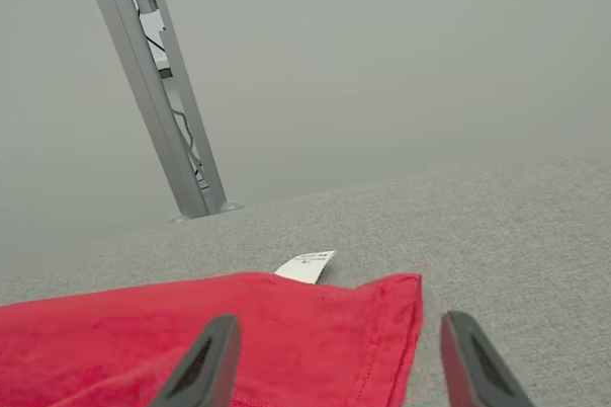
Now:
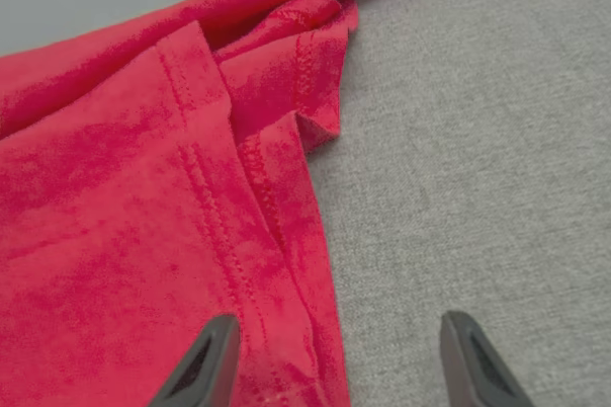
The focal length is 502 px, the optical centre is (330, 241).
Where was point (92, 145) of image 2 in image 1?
[79, 346]
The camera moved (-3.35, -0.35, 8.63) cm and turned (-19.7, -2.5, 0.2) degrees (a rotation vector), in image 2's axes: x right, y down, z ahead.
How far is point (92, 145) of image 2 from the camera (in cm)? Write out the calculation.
Match in image 1: (79, 346)
Lens distortion: small
Corrected for the turn = (79, 346) rotated by (19.7, 2.5, -0.2) degrees = (109, 172)
Parallax in y = 172 - 145 = 27 px
Pixels from centre = 172 - 241 = -69 px
Depth = (focal length · move down - pixels from centre · move ahead) / parallax = (502 · (-0.35) - (-69) · 8.63) / 27 = (-175.7 - (-595.47)) / 27 = 419.77 / 27 = 15.5 cm
